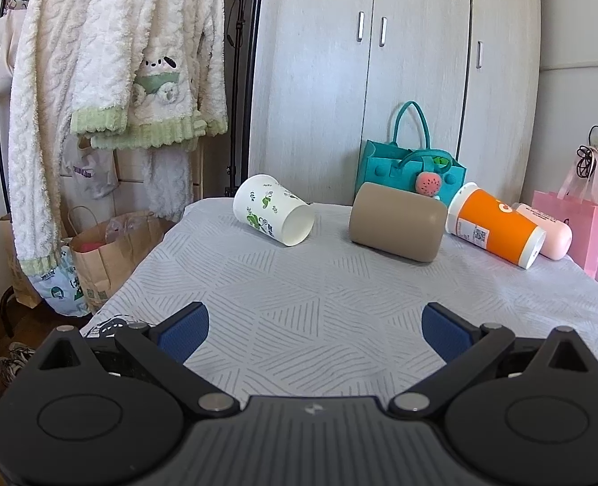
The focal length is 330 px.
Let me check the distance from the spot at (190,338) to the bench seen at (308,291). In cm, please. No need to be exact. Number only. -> 19
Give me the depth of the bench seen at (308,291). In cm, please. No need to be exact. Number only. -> 30
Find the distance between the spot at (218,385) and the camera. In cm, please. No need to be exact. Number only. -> 19
